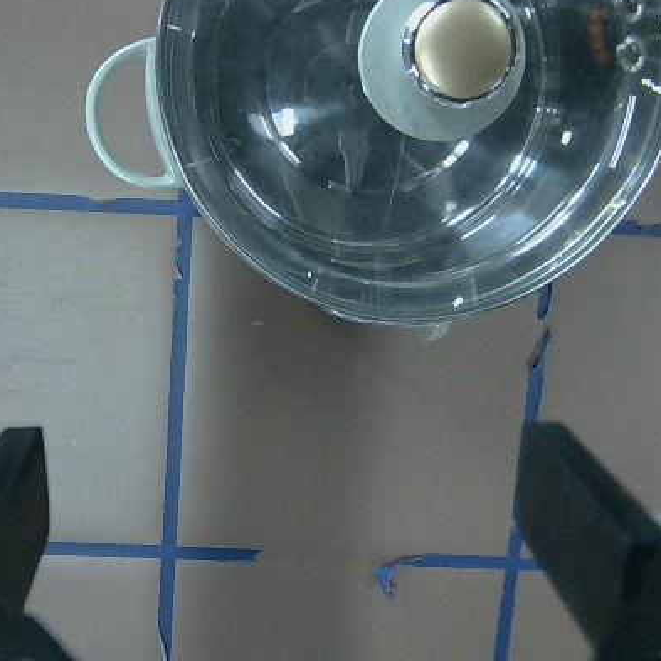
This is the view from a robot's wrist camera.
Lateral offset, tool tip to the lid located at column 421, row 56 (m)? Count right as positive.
+0.060
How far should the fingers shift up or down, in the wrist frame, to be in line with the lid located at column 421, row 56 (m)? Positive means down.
-0.083
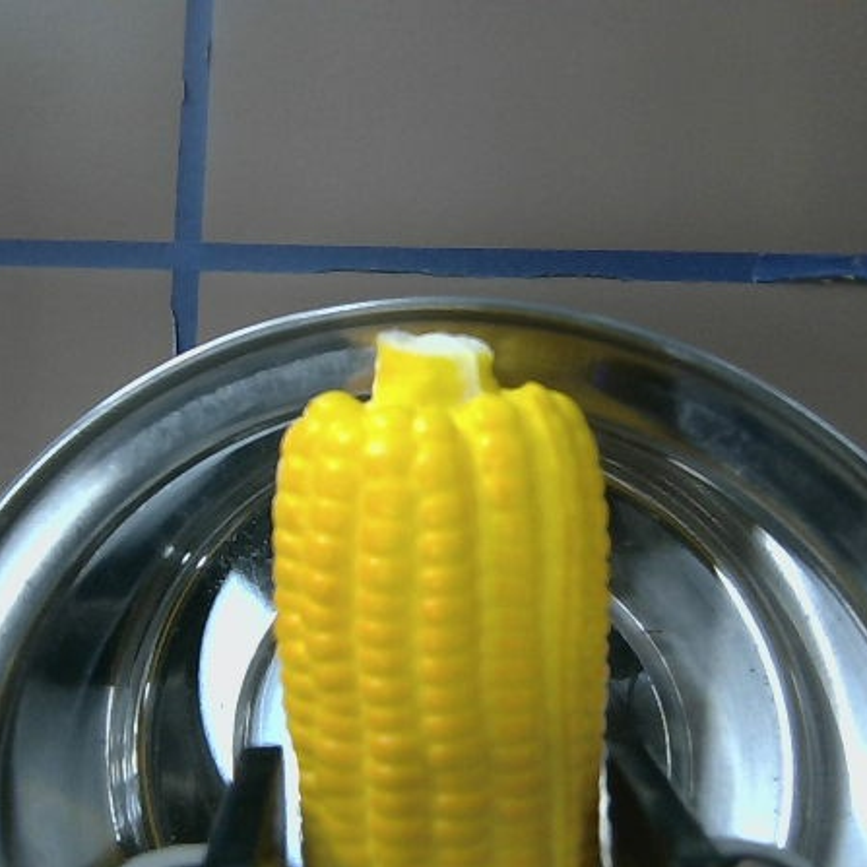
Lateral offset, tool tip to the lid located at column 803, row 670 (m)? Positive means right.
+0.086
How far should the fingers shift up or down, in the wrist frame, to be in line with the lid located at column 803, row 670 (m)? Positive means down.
-0.007
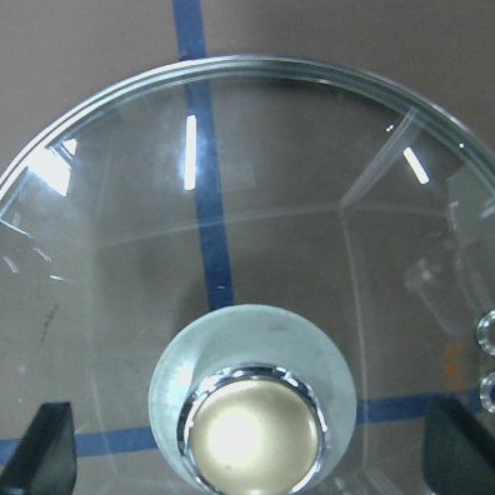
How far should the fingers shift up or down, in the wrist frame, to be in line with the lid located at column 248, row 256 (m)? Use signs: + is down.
-0.030
